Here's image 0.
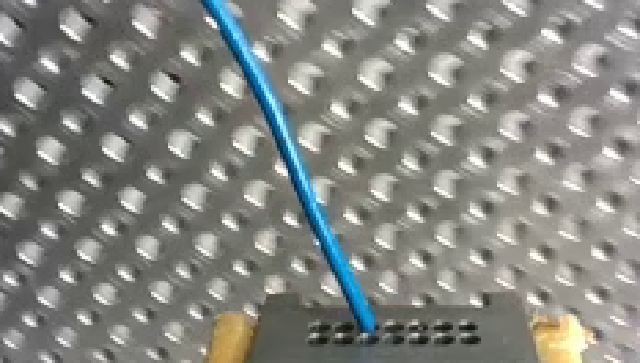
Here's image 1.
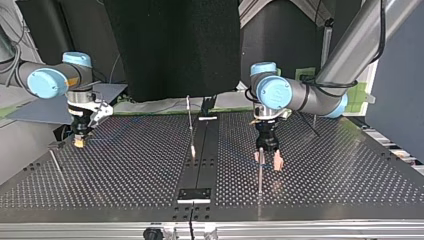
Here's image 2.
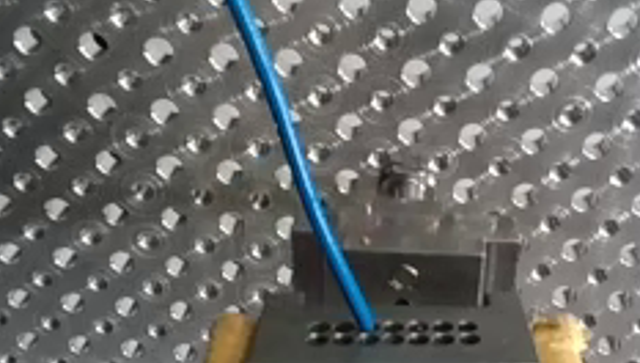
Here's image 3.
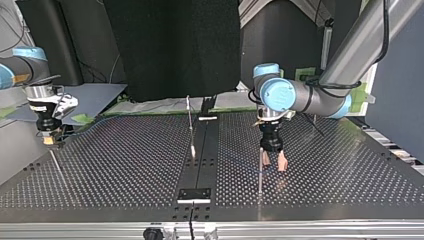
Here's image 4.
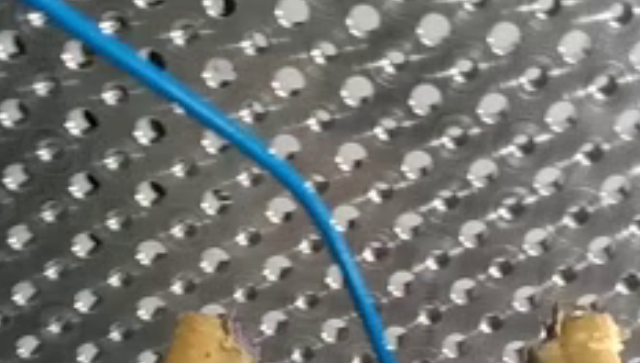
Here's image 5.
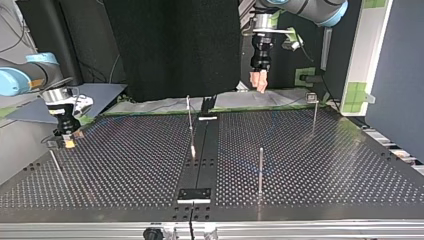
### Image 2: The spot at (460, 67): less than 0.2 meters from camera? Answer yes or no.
No

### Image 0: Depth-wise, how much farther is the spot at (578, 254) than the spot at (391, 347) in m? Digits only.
0.154

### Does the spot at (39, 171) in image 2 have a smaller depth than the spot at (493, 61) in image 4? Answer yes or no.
No

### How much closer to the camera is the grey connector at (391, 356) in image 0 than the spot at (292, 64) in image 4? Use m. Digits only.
0.130

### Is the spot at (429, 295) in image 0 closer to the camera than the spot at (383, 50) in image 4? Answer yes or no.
No

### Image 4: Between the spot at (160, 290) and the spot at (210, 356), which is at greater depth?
spot at (160, 290)

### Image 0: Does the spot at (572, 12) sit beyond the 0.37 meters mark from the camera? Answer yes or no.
No

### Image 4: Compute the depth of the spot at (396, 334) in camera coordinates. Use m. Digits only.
0.268

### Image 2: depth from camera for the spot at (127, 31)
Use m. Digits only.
0.262

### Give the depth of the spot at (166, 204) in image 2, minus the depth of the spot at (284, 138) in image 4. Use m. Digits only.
0.042

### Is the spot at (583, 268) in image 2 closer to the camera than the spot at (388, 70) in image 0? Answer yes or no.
No

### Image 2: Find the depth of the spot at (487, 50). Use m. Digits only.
0.251

